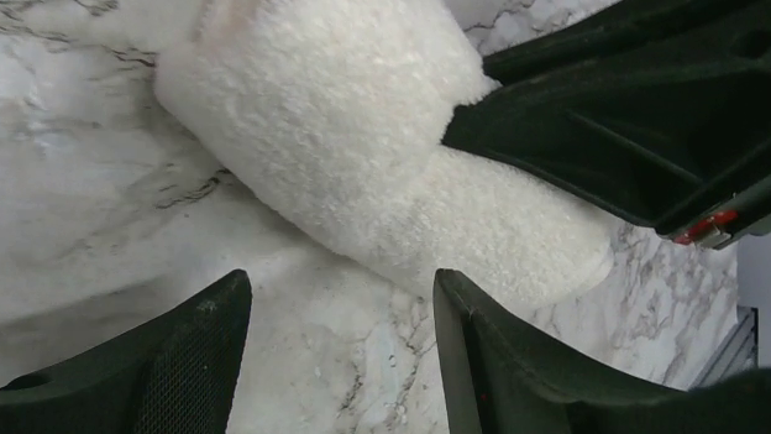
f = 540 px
the white towel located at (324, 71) from gripper fingertips ... 5.9 centimetres.
